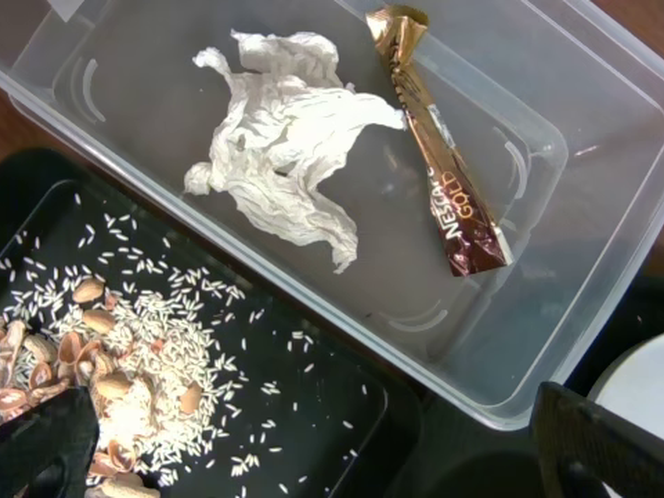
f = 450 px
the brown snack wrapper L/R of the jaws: right
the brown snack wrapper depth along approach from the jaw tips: 6.9 inches
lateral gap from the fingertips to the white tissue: left by 0.7 inches
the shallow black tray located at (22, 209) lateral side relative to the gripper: left
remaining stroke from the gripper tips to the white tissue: 7.0 inches
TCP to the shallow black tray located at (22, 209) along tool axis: 7.1 inches
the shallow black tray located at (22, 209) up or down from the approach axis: down
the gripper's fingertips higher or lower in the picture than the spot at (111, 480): higher
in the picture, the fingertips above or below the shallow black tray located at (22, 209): below
